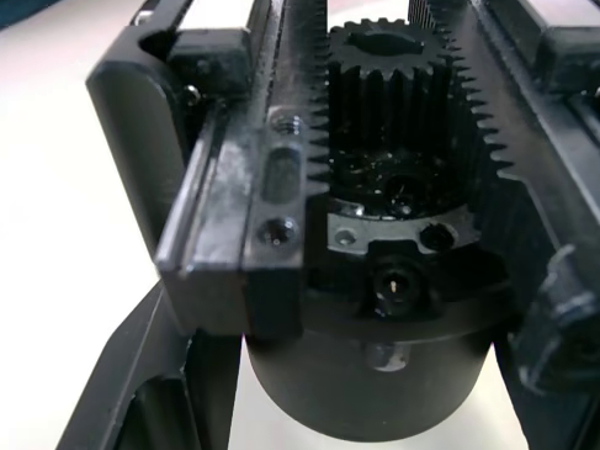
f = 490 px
Q1. Seen from the camera, which is farther off, pixel (599, 427) or pixel (15, 241)?
A1. pixel (15, 241)

Q2. camera to pixel (292, 397) distance pls
A2. approximately 8.7cm

Q3. distance camera pixel (407, 359)
A3. approximately 6.6cm

Q4. How much distance separates the camera from pixel (423, 169)?
A4. approximately 6.9cm

Q5. How far does pixel (128, 345) lie from the point of view of this shot?
A5. approximately 6.7cm

Q6. how far away is pixel (562, 0) from the camera in this shot
A6. approximately 6.0cm

